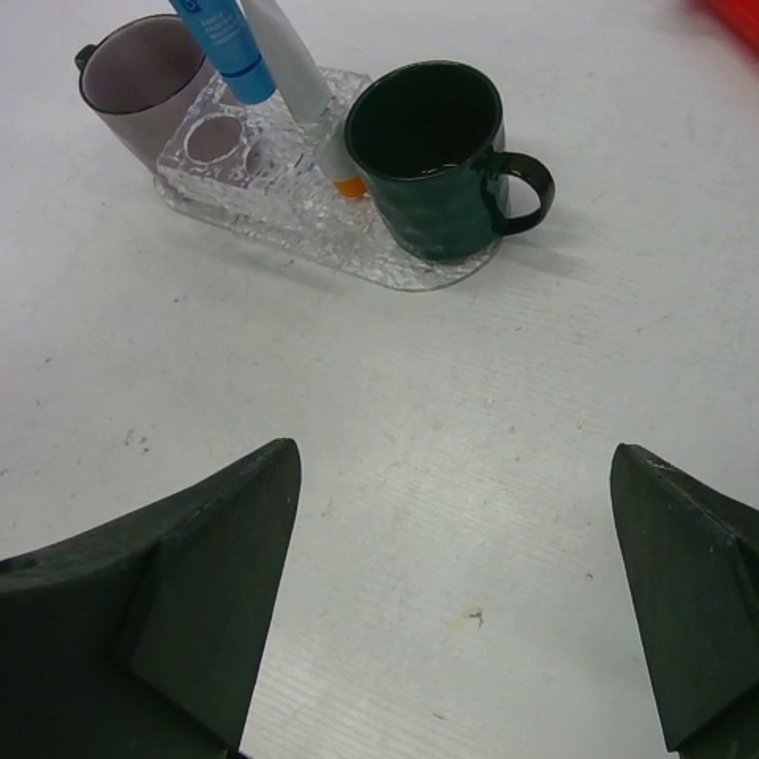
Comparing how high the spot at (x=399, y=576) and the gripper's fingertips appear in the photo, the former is lower.
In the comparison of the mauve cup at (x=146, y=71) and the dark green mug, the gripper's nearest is the dark green mug.
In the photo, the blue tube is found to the left of the gripper.
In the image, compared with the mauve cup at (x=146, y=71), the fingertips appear lower.
